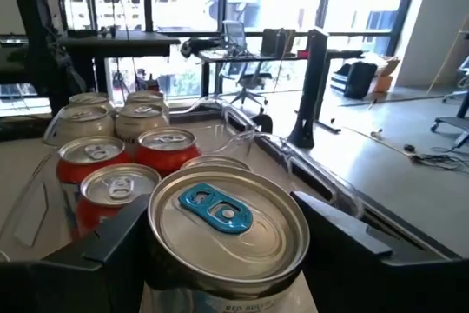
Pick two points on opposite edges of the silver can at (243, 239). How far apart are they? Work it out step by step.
Physical size: about 4.4 cm
Endpoints: (155, 239), (308, 239)
Size in the image = 308 - 155 = 153 px
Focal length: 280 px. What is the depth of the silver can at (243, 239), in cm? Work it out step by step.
Distance = focal length * physical size / size in the image = 280 * 4.4 / 153 = 8.1 cm
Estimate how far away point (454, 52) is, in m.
4.180
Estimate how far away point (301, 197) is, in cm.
10.0
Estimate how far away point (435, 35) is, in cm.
413.5
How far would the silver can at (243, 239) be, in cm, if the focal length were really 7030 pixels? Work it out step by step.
Distance = focal length * physical size / size in the image = 7030 * 4.4 / 153 = 202.2 cm
